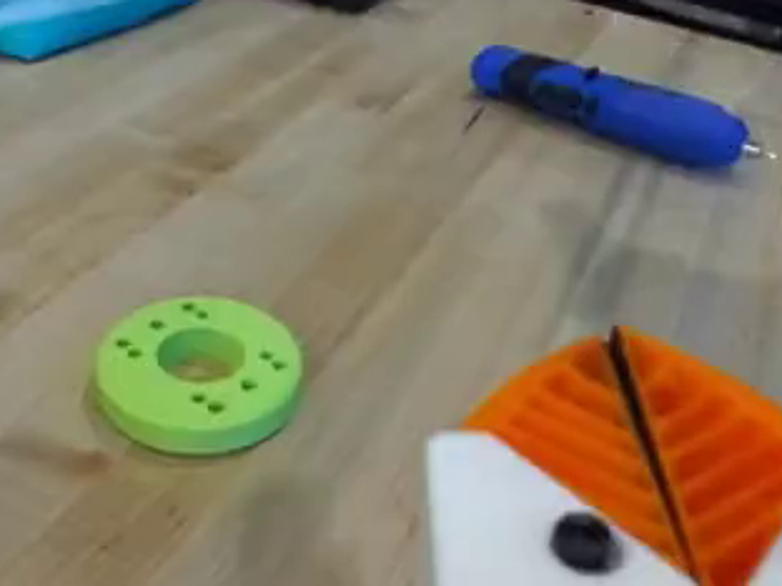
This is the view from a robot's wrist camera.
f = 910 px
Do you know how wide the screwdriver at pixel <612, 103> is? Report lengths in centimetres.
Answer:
about 4.3 centimetres
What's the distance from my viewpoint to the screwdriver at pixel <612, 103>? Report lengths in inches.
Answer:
about 25.6 inches
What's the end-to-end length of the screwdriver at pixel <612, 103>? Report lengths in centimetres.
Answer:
about 22.5 centimetres
